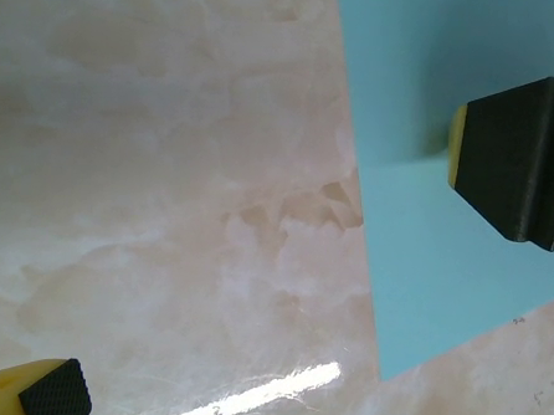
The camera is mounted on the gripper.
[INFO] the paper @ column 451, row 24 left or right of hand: right
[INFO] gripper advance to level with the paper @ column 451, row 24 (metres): 0.180
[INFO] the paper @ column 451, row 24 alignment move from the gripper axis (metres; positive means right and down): (0.060, -0.049)
